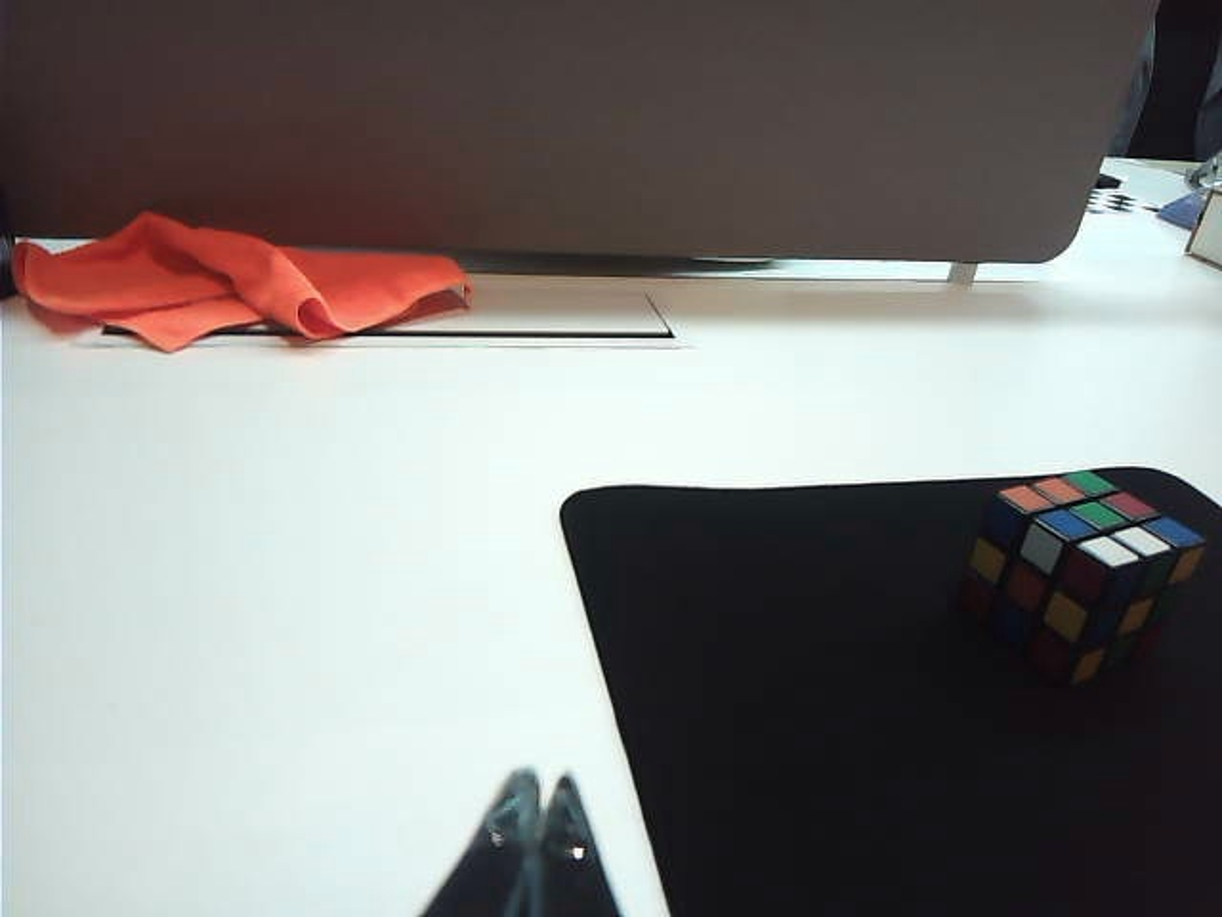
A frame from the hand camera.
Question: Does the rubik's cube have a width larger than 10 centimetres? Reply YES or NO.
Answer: NO

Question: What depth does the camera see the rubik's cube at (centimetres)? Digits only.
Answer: 32.4

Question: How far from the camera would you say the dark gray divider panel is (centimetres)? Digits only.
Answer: 73.1

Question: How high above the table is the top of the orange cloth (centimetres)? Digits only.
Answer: 4.0

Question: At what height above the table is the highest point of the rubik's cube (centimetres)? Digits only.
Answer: 6.3

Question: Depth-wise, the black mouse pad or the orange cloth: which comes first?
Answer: black mouse pad

